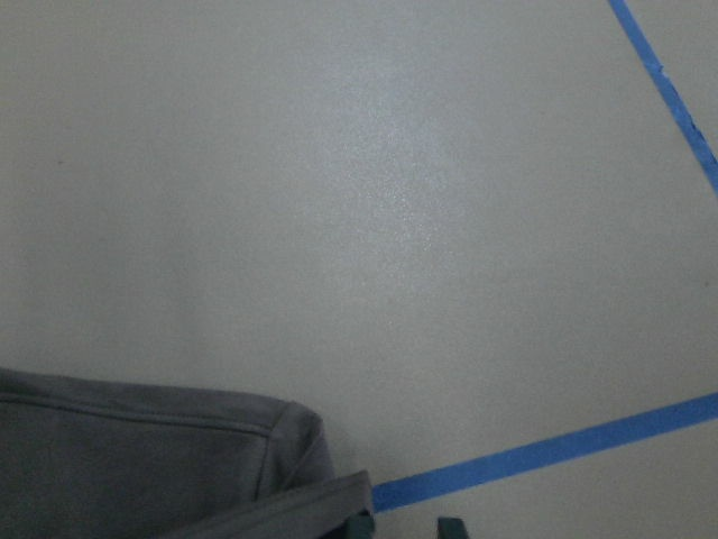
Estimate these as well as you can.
Which lies at the greater depth: the spot at (264, 44) or the spot at (260, 312)?
a) the spot at (260, 312)
b) the spot at (264, 44)
Answer: b)
Compute the norm of the vector from the spot at (576, 362) to the spot at (264, 44).
a) 134 millimeters
b) 234 millimeters
c) 407 millimeters
d) 77 millimeters
Answer: b)
The spot at (669, 457) is how far from the camera?
a) 309 millimeters
b) 443 millimeters
c) 216 millimeters
Answer: c)
Which of these two is further from the camera: the spot at (238, 263), the spot at (542, 99)?
a) the spot at (542, 99)
b) the spot at (238, 263)
Answer: a)
